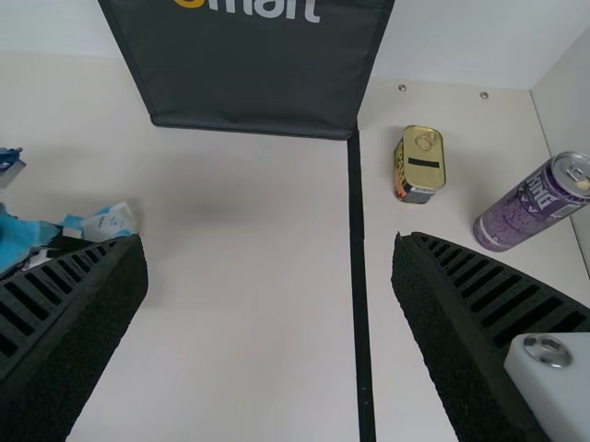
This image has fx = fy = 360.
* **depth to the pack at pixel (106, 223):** 411 mm
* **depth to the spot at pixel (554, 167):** 361 mm
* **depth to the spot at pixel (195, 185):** 492 mm
